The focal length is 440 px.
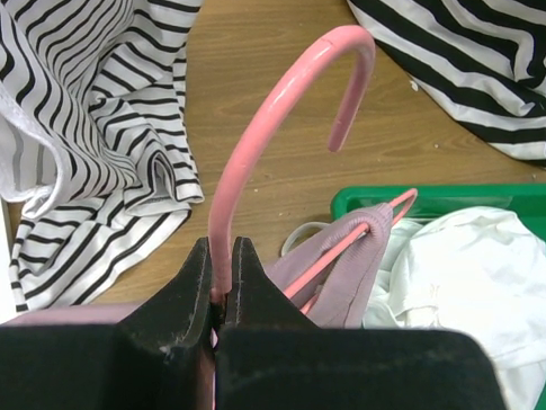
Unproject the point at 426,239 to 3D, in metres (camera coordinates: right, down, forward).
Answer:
(0.135, 0.030, 0.402)

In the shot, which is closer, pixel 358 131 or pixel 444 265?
pixel 444 265

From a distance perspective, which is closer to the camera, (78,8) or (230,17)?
(78,8)

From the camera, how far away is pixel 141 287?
385mm

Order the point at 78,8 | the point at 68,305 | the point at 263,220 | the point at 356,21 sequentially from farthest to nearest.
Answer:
the point at 356,21
the point at 263,220
the point at 68,305
the point at 78,8

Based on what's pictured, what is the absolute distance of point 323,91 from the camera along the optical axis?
19.01 inches

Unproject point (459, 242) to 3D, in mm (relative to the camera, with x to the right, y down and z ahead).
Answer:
(167, 34, 409)

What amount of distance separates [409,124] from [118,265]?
1.089ft

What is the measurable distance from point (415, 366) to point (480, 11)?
497mm

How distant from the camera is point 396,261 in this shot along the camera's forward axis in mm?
402

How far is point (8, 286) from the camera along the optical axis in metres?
0.345

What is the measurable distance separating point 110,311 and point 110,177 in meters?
0.142

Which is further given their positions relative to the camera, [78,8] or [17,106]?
[78,8]

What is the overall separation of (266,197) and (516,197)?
0.741 ft

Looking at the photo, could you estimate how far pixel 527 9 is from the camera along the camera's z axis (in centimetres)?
41.7

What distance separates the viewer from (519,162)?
1.611 feet

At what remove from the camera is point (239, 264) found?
0.118 metres

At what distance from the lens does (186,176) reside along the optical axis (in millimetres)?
404

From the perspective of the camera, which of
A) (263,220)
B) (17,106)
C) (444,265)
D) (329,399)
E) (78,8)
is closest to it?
(329,399)

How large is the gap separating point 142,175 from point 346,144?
0.697 ft

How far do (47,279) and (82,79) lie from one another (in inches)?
6.95

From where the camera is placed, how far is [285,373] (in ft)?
0.106

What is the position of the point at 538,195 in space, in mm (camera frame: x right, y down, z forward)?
(237, -9, 408)
